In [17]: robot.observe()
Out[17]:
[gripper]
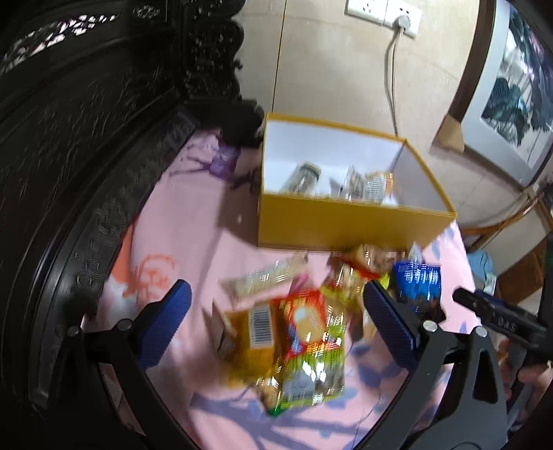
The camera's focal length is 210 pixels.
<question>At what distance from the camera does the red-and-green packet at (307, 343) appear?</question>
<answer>19.5 centimetres.</answer>
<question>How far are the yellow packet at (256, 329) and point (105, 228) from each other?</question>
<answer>23.6 centimetres.</answer>
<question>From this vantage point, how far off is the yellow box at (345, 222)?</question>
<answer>26.6 centimetres.</answer>
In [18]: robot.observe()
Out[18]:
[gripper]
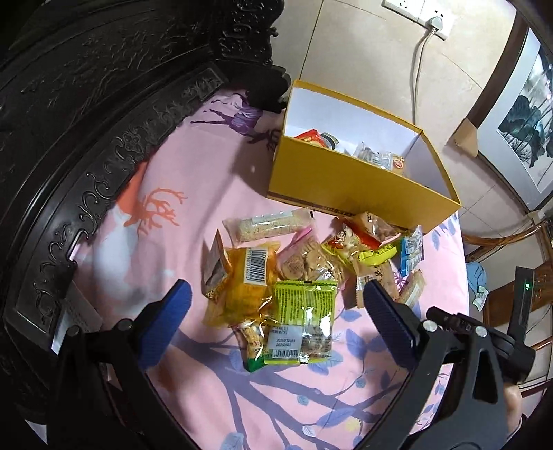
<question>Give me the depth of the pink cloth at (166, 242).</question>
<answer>24.5 centimetres.</answer>
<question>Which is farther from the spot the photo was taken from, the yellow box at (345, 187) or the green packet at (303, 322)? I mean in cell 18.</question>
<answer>The yellow box.</answer>
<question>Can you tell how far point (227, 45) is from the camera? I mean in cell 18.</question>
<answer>35.4 centimetres.</answer>
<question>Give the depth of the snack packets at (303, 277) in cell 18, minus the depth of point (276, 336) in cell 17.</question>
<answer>5.2 centimetres.</answer>
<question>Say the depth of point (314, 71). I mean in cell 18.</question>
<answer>43.7 centimetres.</answer>
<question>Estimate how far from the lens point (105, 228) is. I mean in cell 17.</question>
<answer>22.1 centimetres.</answer>
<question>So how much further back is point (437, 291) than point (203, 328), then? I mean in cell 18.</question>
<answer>8.3 centimetres.</answer>
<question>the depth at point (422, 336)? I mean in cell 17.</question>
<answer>6.0 centimetres.</answer>
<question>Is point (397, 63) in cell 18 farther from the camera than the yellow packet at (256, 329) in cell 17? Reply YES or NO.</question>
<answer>YES.</answer>
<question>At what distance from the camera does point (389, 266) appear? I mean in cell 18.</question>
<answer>28.2 centimetres.</answer>
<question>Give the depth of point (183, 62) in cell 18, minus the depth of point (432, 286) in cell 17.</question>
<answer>4.9 centimetres.</answer>
